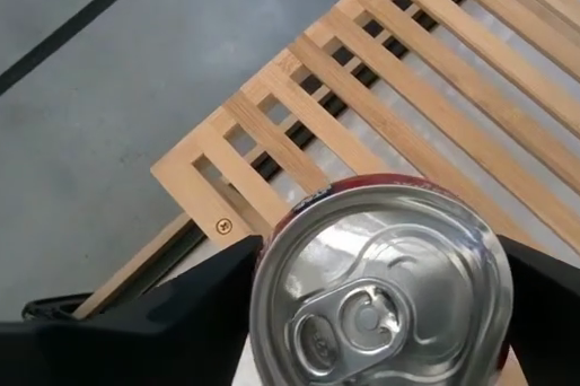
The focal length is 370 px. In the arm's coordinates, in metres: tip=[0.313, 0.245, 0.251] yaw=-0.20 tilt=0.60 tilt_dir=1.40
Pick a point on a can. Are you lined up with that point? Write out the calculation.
Can: pixel (381, 301)
Going straight down, the gripper lands at: (367, 250)
Error right in the image ≈ 0.001 m
Error up in the image ≈ -0.013 m
Image right, in the arm's axes = (cos(yaw), sin(yaw)) = (cos(-0.20), sin(-0.20)) = (0.980, -0.199)
Image up, in the arm's axes = (-sin(yaw), cos(yaw)) = (0.199, 0.980)
Move = error right × image right + error up × image up = 0.001 × (0.980, -0.199) + (-0.013) × (0.199, 0.980) = (-0.002, -0.013) m
New position = tip + move = (0.313, 0.245) + (-0.002, -0.013) = (0.311, 0.232) m
Distance to move = √((-0.002)² + (-0.013)²) = 0.013 m
Lined up (within 0.02 m)? 0.013 < 0.02, so yes
